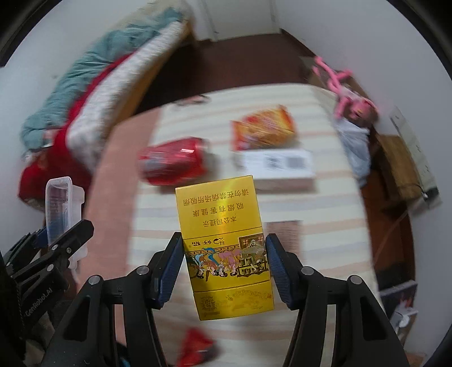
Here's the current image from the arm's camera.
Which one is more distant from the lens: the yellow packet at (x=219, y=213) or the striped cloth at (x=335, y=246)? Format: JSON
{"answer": "striped cloth"}

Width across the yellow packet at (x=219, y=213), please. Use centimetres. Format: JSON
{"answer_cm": 5.2}

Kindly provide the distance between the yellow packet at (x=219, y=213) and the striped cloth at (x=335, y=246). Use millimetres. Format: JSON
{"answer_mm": 184}

